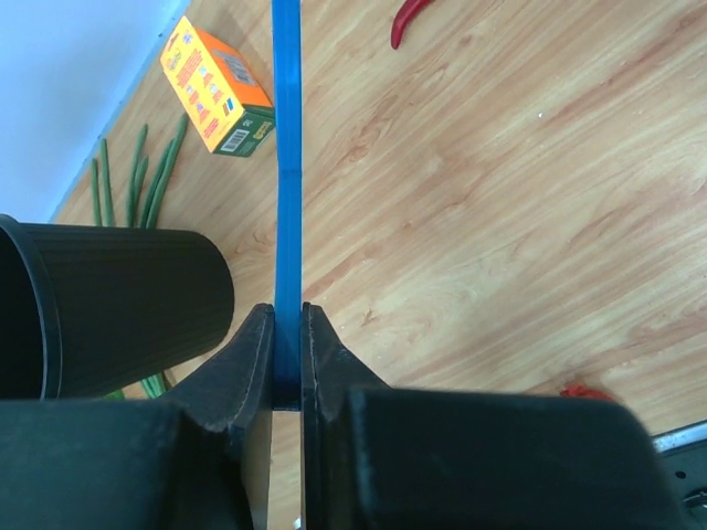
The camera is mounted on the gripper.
Operator: Tell me the distance from the viewpoint to the sponge box. [inches]
Robot: 21.4 inches
Operator: How much length does the sponge box have? [inches]
Robot: 7.0 inches
Operator: Find the true width of the sponge box. [inches]
Robot: 3.6 inches
